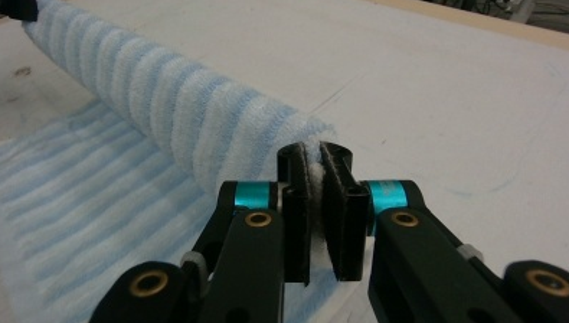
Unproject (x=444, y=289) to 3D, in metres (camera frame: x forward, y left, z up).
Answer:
(0.050, -0.026, -0.020)

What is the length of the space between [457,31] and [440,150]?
0.170 meters

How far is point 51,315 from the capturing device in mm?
154

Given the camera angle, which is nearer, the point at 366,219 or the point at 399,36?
the point at 366,219

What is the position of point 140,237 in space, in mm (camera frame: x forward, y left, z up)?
(180, 84, -44)

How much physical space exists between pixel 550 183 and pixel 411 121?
0.088 metres

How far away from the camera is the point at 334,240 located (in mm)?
84

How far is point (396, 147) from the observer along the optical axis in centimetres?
21.3

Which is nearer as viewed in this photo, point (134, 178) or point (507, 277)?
point (507, 277)

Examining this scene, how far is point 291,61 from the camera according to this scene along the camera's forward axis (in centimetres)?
29.6

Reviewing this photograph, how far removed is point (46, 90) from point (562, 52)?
47.1 centimetres

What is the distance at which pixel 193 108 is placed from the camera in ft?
0.440

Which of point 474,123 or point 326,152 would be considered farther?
point 474,123

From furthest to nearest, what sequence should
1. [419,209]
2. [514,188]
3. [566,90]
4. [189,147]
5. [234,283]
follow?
[566,90]
[514,188]
[189,147]
[419,209]
[234,283]

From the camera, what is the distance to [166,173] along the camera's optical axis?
8.28 inches

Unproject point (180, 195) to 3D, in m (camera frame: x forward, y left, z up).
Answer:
(0.198, 0.066, -0.021)

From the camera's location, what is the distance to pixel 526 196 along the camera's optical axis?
7.10 inches

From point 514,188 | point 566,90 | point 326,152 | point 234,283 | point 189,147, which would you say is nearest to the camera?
point 234,283

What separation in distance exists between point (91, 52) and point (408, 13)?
1.020 ft

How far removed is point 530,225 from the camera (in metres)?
0.169

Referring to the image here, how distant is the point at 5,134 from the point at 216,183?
239 millimetres

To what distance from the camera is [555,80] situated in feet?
0.806

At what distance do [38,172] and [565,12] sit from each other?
221.6 centimetres
